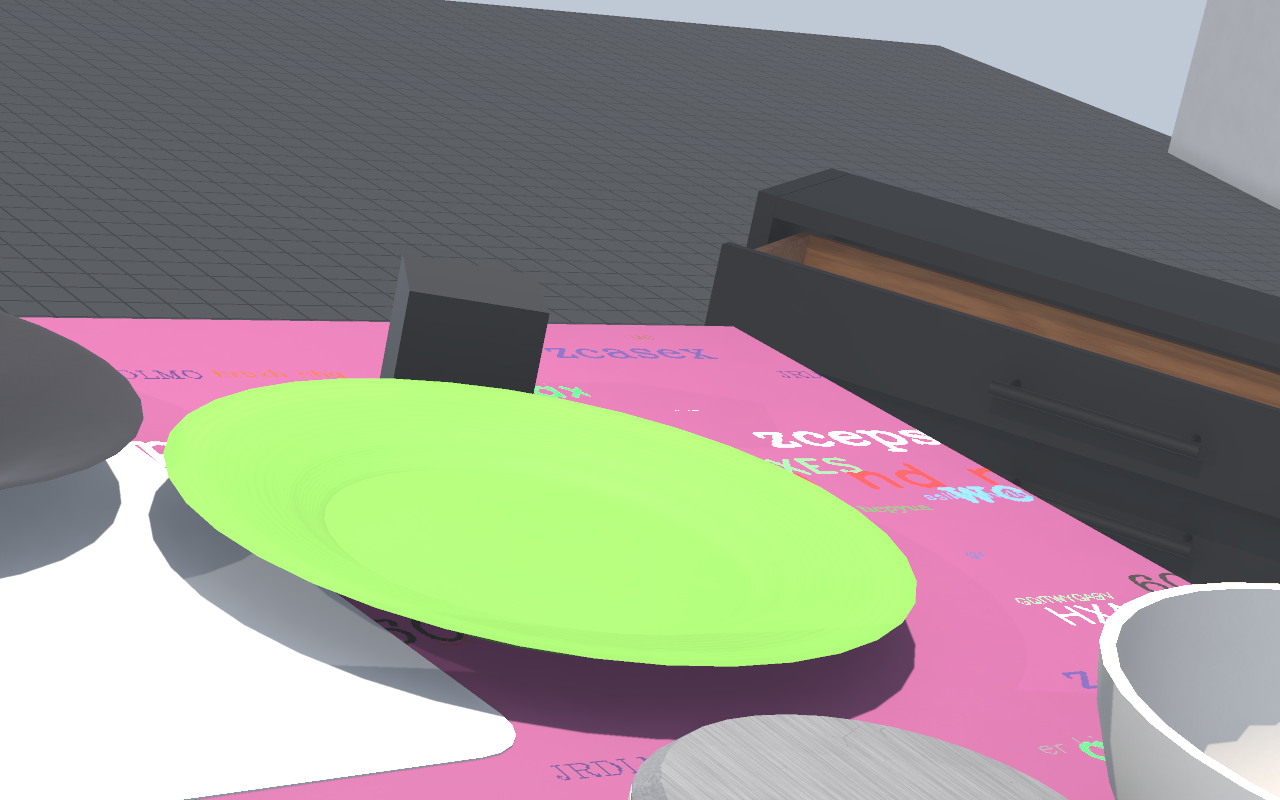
From the lens, the plate at (540,522) is about 652 mm away.
From the image, the width of the cube is estimated at 40 mm.
